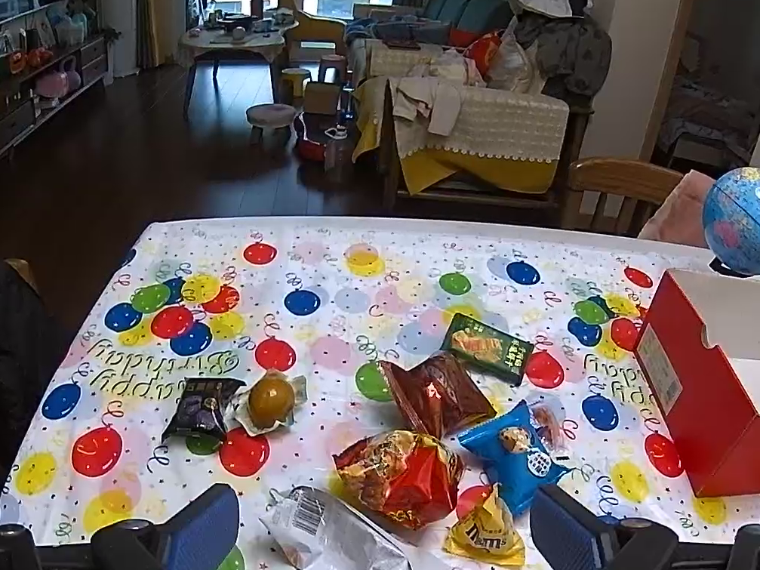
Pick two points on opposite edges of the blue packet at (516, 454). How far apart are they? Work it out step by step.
Real span ≈ 5.2 cm
Edges: (489, 475), (540, 437)
Apparent span = √((540 - 489)² + (475 - 437)²) = 64 px
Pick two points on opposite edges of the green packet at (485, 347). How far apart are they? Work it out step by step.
Real span ≈ 8.3 cm
Edges: (447, 330), (525, 365)
Apparent span = √((525 - 447)² + (365 - 330)²) = 85 px
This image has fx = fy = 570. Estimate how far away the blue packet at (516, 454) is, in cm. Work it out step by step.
Depth = focal length × real span / apparent span = 570 × 5.2 / 64 = 46.3 cm
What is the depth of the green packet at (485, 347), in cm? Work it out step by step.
Depth = focal length × real span / apparent span = 570 × 8.3 / 85 = 55.7 cm
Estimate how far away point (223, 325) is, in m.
0.56
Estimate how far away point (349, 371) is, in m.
0.53
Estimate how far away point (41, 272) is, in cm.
180.8
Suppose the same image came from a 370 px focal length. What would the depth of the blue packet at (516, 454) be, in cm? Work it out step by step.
Depth = focal length × real span / apparent span = 370 × 5.2 / 64 = 30.1 cm
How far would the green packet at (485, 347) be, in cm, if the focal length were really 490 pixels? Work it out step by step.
Depth = focal length × real span / apparent span = 490 × 8.3 / 85 = 47.8 cm
